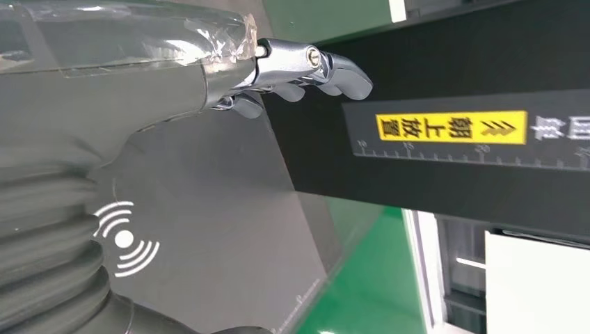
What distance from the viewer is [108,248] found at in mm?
204
